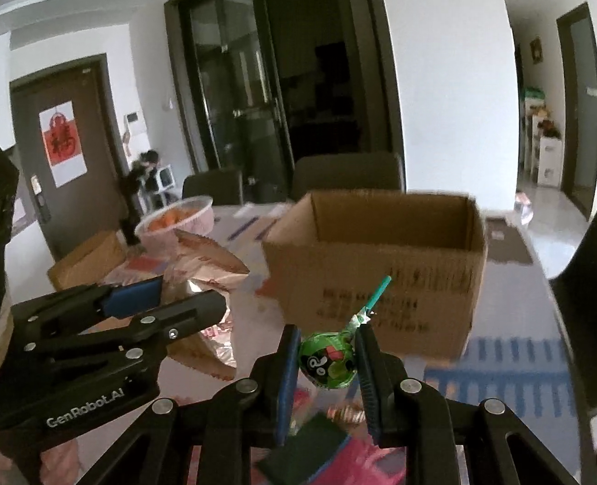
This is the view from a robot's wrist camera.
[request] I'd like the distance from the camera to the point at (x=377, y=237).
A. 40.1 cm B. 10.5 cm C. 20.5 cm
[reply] A
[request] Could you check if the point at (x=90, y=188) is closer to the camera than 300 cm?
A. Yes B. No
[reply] A
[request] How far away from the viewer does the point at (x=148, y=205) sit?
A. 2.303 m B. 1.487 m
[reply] A
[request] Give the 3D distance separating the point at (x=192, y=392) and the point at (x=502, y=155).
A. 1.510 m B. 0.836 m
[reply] A
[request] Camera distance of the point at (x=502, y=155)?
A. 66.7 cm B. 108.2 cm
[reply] B
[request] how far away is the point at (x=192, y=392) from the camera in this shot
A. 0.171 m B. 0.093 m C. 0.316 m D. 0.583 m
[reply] C
